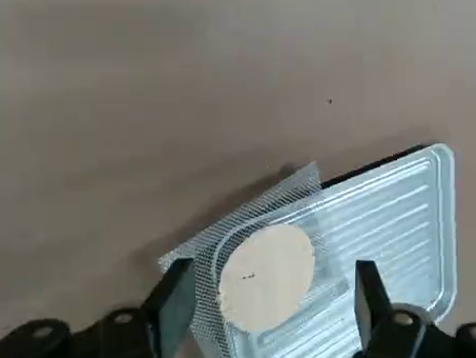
<question>Give me the fingertip distance to the ribbed tray at (381, 222). Measure in m.</question>
<answer>That's about 0.23 meters.</answer>
